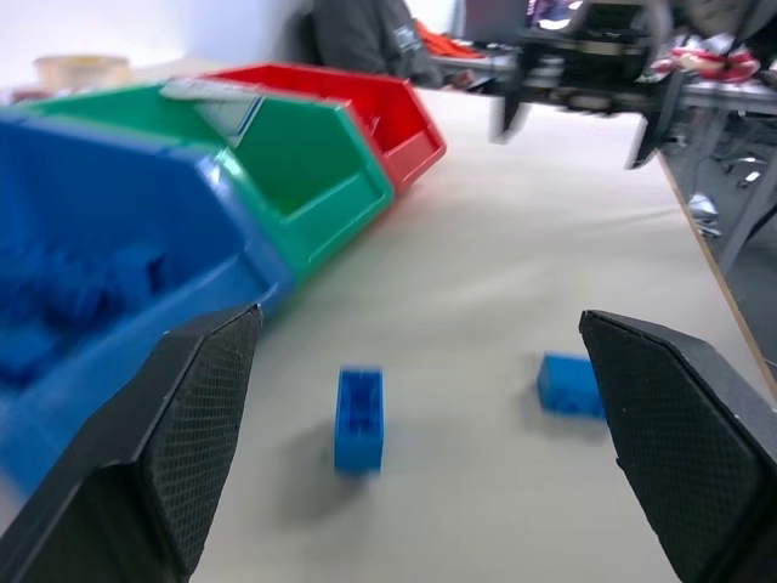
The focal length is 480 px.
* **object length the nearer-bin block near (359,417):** 4 cm
